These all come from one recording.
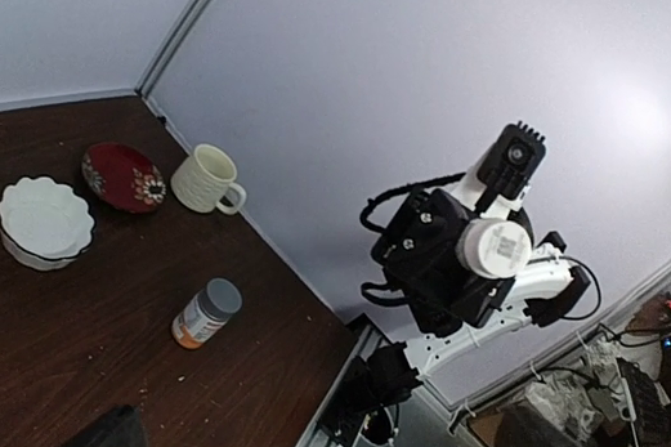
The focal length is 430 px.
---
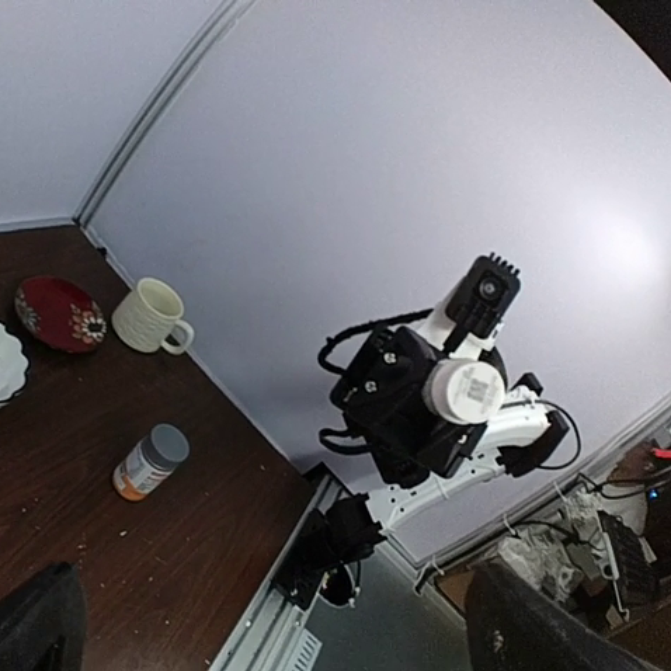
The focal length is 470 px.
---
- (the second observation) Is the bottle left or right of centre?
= left
